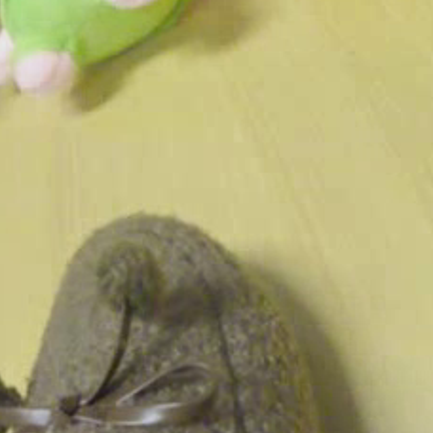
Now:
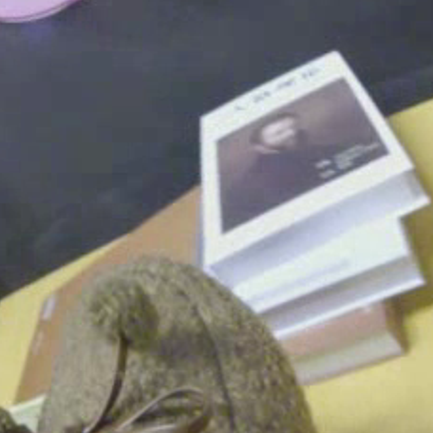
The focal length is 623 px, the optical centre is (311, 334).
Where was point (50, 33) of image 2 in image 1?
out of view
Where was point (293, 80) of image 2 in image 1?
out of view
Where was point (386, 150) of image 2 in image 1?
out of view
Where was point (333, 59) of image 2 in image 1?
out of view
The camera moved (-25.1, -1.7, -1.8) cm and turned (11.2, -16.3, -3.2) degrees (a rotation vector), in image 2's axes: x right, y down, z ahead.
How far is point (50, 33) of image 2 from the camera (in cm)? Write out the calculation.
In image 1: out of view, so can't triangulate
Estimated depth ≈ 70.1 cm
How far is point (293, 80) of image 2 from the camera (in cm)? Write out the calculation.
In image 1: out of view, so can't triangulate
Estimated depth ≈ 59.4 cm
